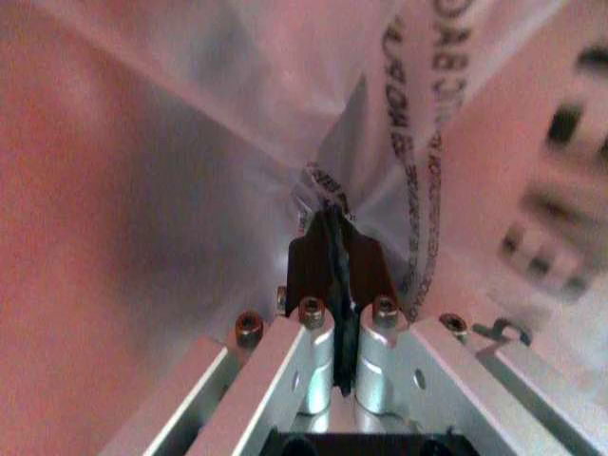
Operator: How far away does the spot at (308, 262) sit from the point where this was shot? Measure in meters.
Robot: 0.11 meters
